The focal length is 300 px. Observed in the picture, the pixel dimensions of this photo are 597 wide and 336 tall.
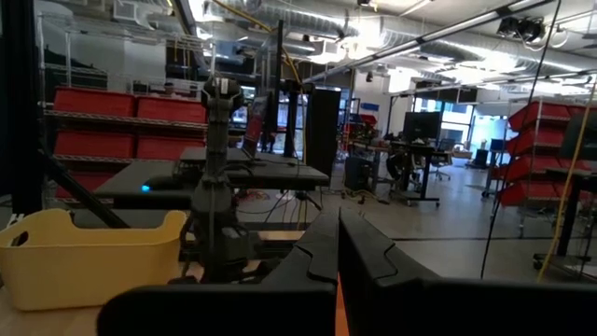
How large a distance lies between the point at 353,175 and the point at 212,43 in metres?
3.134

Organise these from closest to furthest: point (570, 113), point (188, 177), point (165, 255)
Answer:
point (165, 255)
point (188, 177)
point (570, 113)

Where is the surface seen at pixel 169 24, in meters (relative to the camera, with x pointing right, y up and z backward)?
(-2.027, 2.227, -4.622)

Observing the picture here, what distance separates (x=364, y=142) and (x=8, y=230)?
5156 mm

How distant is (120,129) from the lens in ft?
7.757

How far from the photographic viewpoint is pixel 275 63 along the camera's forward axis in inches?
46.60

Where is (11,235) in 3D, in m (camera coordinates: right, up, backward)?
(-0.476, -0.108, -0.494)

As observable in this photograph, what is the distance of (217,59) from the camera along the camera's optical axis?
5345 millimetres

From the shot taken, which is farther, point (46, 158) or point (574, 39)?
point (574, 39)

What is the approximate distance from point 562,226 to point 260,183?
3069mm

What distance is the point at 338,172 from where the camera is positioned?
5469 mm

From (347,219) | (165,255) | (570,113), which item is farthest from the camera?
(570,113)

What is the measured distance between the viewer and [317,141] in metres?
3.315

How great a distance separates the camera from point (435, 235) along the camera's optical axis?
11.045 feet

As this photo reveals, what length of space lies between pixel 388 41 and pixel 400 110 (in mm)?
1391

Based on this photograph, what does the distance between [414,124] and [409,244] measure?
7.621 feet

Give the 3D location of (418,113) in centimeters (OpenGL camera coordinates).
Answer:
(182.8, 87.8, -471.4)

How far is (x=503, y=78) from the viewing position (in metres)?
5.489

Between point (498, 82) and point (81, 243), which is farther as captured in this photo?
point (498, 82)

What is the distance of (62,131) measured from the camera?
7.393ft

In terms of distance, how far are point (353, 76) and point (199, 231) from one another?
18.313 ft

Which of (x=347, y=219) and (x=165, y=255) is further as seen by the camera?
(x=165, y=255)

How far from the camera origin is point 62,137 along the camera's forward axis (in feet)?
7.399
